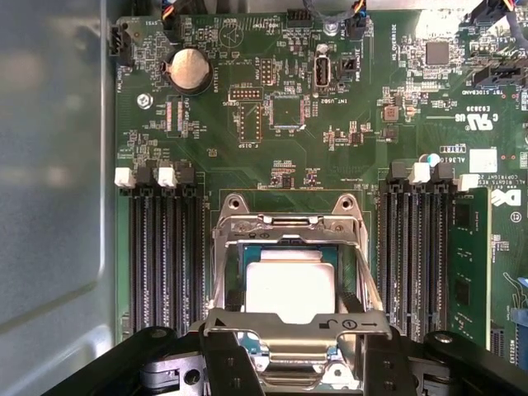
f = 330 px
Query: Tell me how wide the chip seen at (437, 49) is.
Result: about 0.011 meters
